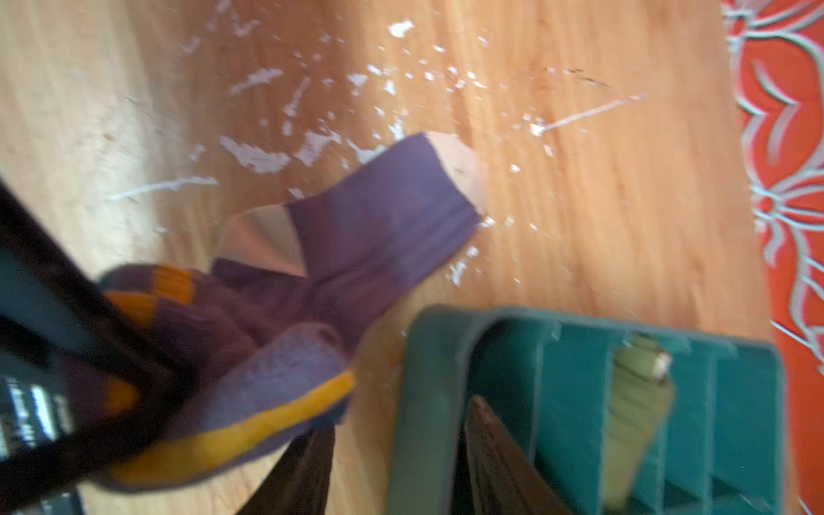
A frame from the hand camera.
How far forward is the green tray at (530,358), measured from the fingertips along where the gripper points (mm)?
About 59 mm, forward only.
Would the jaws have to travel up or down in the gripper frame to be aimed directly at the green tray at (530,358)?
Go down.
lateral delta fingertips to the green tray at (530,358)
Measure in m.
Something like 0.076 m right.
